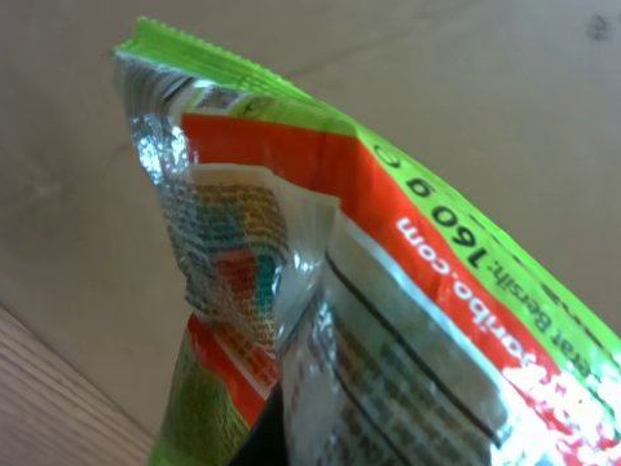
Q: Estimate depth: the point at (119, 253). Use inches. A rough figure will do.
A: The point at (119, 253) sits about 14 in away.
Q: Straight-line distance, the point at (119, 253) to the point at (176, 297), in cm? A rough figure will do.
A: About 6 cm, straight-line.
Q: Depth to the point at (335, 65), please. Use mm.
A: Around 264 mm.
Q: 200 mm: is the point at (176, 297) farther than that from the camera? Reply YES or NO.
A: YES
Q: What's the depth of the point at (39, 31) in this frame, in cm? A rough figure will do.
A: It's roughly 26 cm from the lens.
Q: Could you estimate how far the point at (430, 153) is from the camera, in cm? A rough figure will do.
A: Maybe 29 cm.
